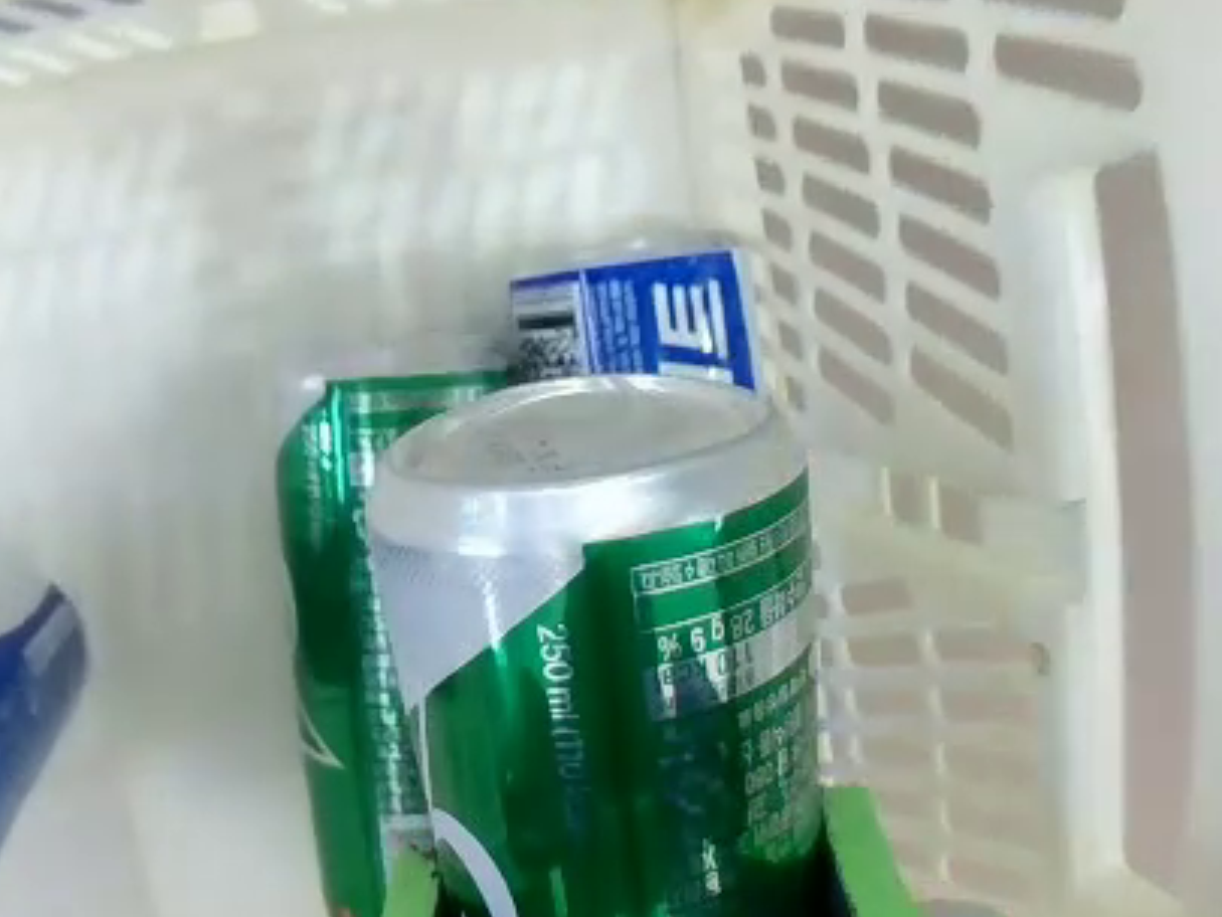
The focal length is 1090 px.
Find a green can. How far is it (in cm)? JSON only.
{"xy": [611, 803], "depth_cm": 10.9}
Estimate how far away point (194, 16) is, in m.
0.20
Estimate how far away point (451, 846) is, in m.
0.12
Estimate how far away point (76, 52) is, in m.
0.20
